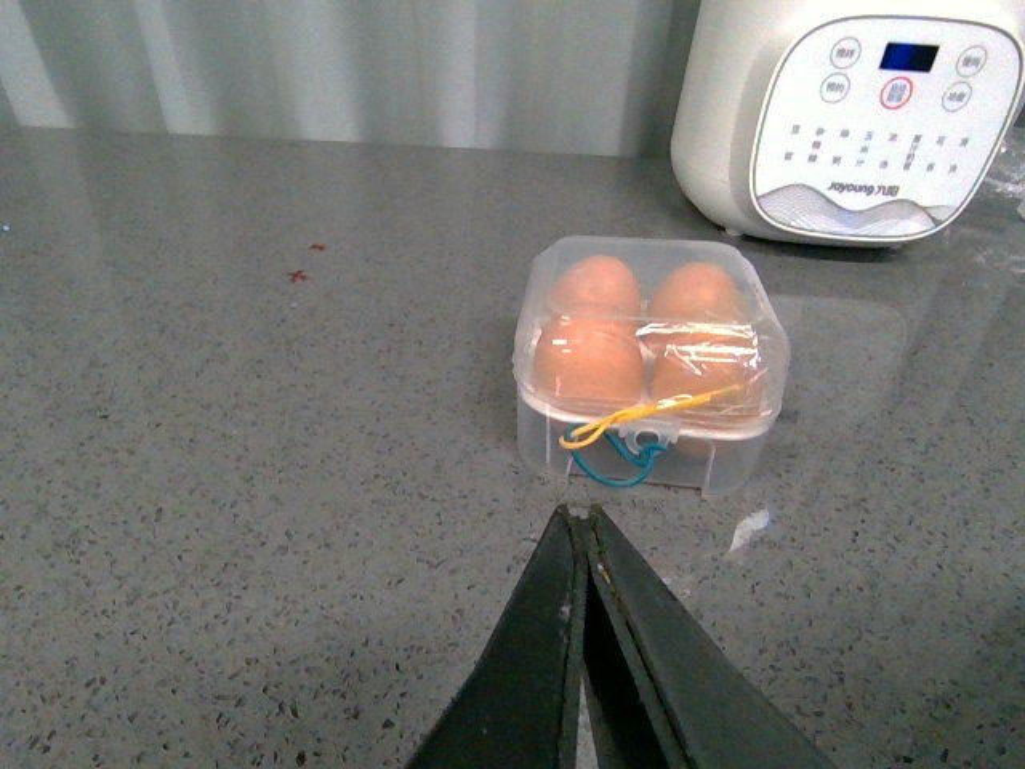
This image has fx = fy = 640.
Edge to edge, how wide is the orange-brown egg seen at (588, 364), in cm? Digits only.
4.0
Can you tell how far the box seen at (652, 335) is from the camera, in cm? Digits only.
23.7
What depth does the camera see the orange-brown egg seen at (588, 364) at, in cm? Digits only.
22.5
